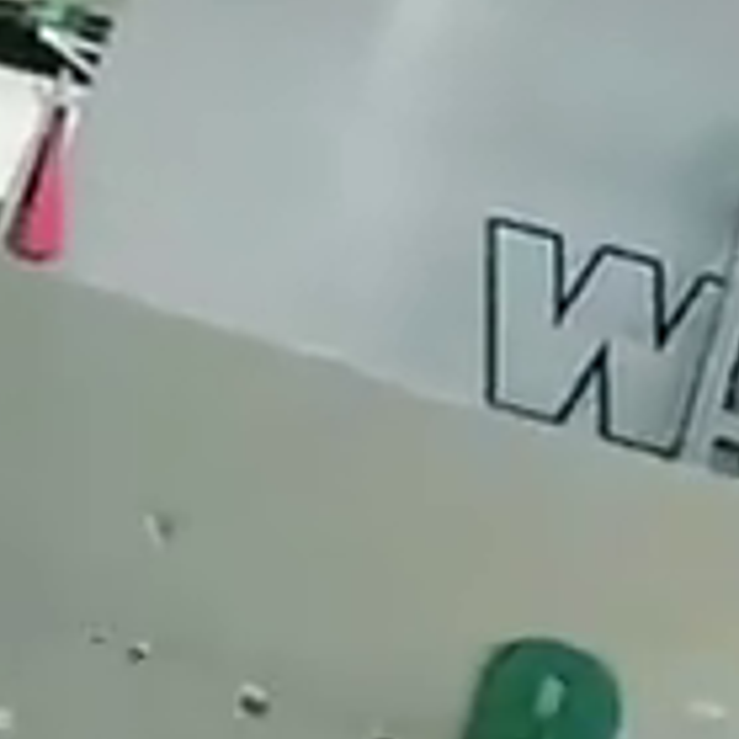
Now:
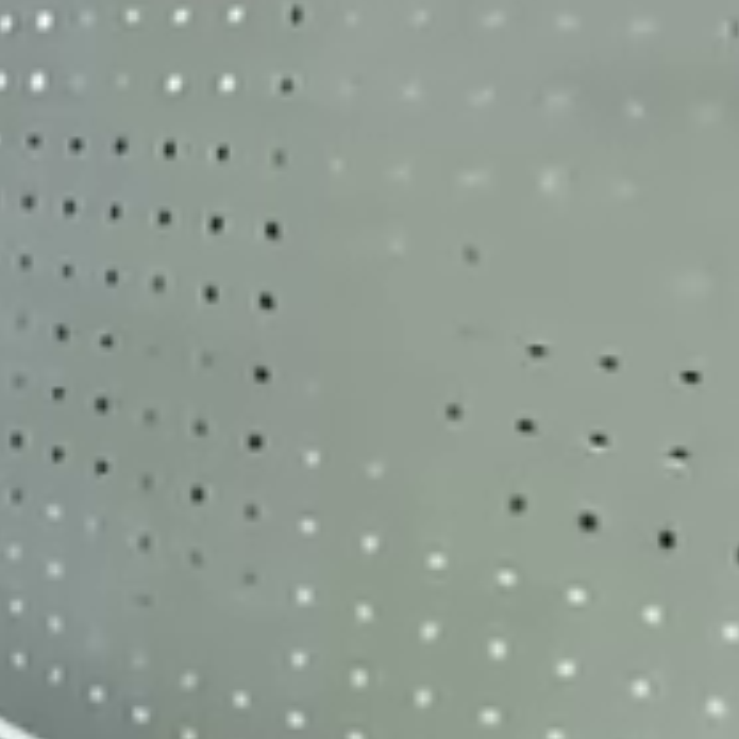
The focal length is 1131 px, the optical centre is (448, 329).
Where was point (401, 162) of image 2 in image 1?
out of view
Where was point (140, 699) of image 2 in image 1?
out of view
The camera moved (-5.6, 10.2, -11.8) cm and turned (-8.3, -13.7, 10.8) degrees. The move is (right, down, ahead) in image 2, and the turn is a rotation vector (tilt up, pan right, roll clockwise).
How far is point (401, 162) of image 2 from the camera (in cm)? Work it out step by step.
Same point in image 1: out of view, so can't triangulate
Depth: about 36.8 cm
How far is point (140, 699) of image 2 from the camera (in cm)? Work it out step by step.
Same point in image 1: out of view, so can't triangulate
Depth: about 44.1 cm
